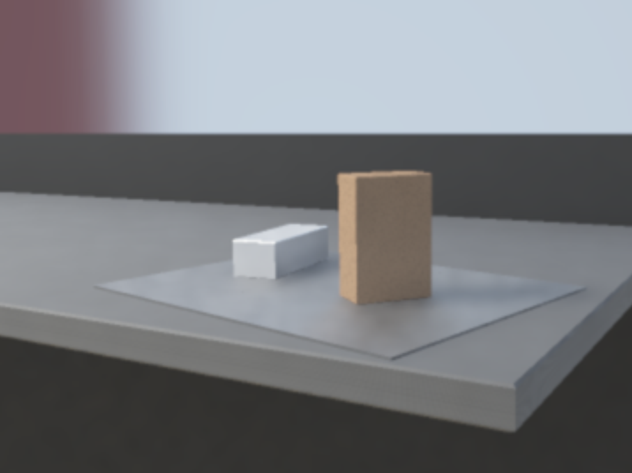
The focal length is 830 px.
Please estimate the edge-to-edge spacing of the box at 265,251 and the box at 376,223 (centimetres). 8.8 centimeters
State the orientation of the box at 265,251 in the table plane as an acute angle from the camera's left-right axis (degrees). 64°
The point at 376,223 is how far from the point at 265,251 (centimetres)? 14.0 centimeters
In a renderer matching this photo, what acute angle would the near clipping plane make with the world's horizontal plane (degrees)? 81°
